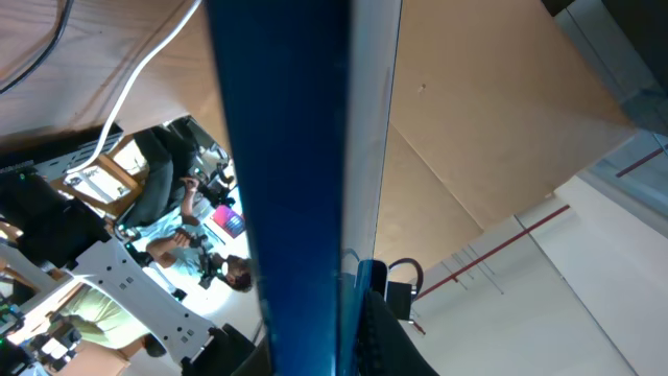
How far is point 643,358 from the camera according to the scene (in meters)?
2.164

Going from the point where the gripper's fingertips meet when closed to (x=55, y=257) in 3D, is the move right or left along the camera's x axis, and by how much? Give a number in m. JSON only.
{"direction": "left", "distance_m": 0.355}

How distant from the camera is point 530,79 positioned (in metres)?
0.765

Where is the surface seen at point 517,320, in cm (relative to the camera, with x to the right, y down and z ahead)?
(162.5, 118.3, 302.8)

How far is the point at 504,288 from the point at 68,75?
144.28 inches

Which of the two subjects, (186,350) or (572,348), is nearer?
(186,350)

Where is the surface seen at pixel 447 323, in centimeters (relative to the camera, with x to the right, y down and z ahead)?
(115.0, 139.9, 351.0)

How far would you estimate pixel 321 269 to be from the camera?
0.167 ft

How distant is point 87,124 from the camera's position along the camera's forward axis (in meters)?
0.540

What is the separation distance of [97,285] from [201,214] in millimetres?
2014

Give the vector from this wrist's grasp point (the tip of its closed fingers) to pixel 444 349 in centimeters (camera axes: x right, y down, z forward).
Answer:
(107.0, 156.4, 325.7)

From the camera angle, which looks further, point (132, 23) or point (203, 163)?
point (203, 163)

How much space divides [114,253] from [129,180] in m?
1.682

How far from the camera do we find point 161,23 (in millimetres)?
470

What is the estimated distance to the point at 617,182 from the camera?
102.43 inches

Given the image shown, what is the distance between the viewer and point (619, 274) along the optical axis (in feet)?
8.175

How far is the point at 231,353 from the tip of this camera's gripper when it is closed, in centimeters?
42.2

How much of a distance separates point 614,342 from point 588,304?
0.313m

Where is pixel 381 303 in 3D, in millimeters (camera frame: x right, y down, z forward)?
(11, 28, 83)

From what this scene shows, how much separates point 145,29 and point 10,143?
226mm

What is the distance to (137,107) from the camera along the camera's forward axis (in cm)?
64.1

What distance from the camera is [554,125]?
77.9 cm

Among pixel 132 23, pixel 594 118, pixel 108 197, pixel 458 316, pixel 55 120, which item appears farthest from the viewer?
pixel 458 316

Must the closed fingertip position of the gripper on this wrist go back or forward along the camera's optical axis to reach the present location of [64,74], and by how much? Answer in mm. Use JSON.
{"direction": "forward", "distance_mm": 307}

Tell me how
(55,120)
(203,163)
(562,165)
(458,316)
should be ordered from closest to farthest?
(55,120) < (562,165) < (203,163) < (458,316)

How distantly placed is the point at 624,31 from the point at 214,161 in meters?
2.322

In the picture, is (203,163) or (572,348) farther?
(572,348)
